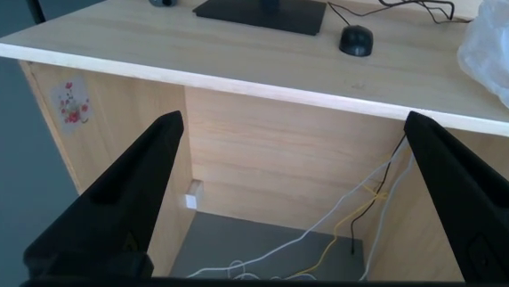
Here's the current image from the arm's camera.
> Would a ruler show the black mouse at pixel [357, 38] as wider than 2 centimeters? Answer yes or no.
yes
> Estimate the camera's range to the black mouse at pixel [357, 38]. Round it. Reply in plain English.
The estimated depth of the black mouse at pixel [357, 38] from the camera is 43 centimeters.
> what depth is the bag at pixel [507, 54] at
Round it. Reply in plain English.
The z-distance from the camera to the bag at pixel [507, 54] is 34 centimeters.
